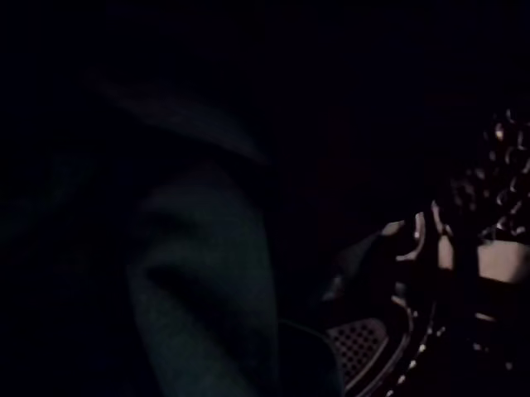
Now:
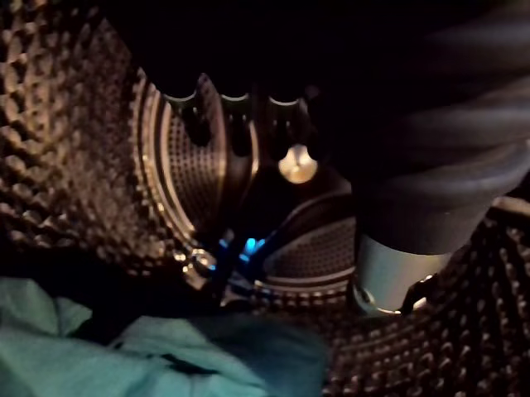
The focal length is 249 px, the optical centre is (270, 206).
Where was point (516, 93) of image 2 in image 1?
moved
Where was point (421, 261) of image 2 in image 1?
moved
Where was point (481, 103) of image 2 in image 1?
moved
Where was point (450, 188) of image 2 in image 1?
moved
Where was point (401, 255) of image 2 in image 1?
moved
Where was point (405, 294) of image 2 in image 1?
on the gripper
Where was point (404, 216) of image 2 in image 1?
on the gripper
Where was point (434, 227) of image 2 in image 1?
on the gripper
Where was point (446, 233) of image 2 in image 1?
on the gripper
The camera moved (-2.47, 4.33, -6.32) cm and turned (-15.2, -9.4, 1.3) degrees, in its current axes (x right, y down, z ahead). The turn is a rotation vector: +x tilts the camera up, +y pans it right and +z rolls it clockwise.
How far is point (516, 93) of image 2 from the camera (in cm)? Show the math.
Same point in image 1: it moved, so can't triangulate
Depth ≈ 4.2 cm
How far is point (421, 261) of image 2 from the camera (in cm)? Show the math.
Same point in image 1: it moved, so can't triangulate
Depth ≈ 7.3 cm
